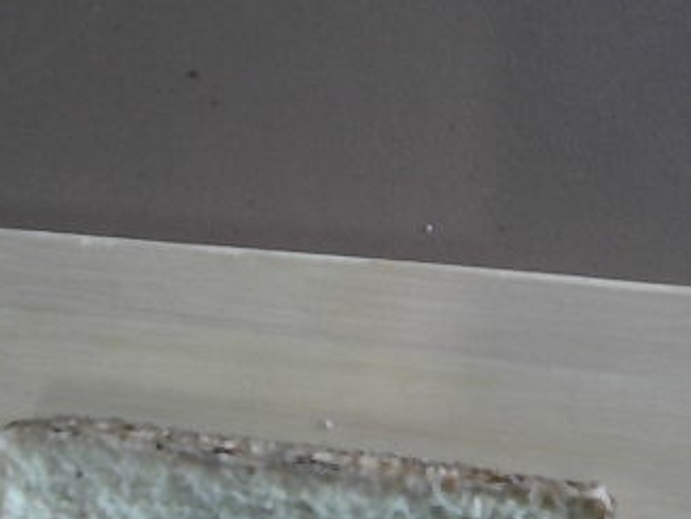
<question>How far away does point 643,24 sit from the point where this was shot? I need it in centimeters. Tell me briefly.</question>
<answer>The z-distance from the camera to point 643,24 is 18.7cm.</answer>
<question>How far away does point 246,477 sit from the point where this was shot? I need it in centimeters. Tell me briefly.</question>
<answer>The z-distance from the camera to point 246,477 is 17.8cm.</answer>
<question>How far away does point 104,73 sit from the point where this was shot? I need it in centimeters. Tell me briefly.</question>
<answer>The z-distance from the camera to point 104,73 is 22.0cm.</answer>
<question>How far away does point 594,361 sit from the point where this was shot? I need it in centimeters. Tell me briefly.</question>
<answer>The z-distance from the camera to point 594,361 is 17.0cm.</answer>
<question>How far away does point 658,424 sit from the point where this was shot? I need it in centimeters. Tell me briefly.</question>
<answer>The z-distance from the camera to point 658,424 is 16.5cm.</answer>
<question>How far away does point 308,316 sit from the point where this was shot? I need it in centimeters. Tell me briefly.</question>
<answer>The z-distance from the camera to point 308,316 is 18.7cm.</answer>
